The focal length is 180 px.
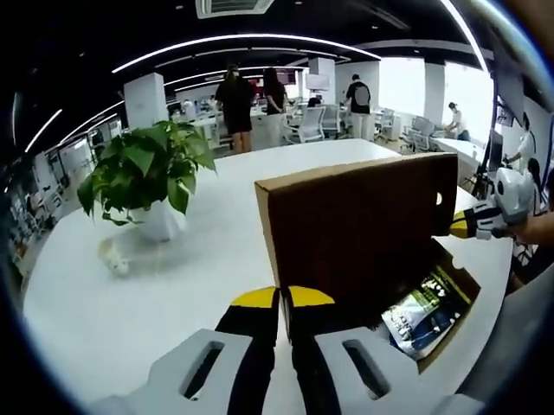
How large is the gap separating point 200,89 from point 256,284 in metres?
7.021

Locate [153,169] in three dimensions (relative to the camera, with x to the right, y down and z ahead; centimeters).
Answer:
(-25.8, -7.1, 29.2)

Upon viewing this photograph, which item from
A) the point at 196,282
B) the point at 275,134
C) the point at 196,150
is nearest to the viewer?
the point at 196,282

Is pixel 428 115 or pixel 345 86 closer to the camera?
pixel 428 115

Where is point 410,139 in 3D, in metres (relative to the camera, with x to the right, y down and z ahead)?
(2.663, -1.380, 2.972)

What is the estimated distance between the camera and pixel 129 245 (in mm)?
390

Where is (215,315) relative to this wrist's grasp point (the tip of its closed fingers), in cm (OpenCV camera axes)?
(-11.4, 13.9, 13.5)

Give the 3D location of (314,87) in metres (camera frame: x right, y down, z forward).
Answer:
(0.663, -2.512, 3.283)

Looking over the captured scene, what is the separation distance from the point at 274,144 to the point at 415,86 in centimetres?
445.8

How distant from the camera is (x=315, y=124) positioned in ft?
8.478

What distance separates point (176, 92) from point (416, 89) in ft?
25.047

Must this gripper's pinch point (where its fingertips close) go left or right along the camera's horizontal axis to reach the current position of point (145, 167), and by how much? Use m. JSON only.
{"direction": "left", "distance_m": 0.218}

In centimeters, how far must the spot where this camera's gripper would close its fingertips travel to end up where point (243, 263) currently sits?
25.6

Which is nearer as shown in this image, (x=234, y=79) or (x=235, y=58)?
(x=234, y=79)

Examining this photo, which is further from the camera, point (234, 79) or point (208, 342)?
point (234, 79)

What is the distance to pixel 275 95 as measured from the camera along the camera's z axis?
250.4 centimetres

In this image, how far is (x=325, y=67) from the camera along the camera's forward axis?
497.6 centimetres

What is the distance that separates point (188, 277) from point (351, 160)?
795mm

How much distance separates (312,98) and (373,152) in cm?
277.0

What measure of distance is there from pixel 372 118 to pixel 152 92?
5.693 meters

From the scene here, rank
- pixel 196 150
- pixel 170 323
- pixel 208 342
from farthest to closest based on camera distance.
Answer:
pixel 196 150 → pixel 170 323 → pixel 208 342

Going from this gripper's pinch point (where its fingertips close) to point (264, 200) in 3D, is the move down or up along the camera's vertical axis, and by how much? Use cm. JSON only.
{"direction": "up", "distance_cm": 5.4}

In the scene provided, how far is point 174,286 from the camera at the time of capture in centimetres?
30.1

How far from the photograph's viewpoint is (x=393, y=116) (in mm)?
3721

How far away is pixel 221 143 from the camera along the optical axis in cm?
288.3

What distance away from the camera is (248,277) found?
329 millimetres

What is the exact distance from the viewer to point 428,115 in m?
3.278
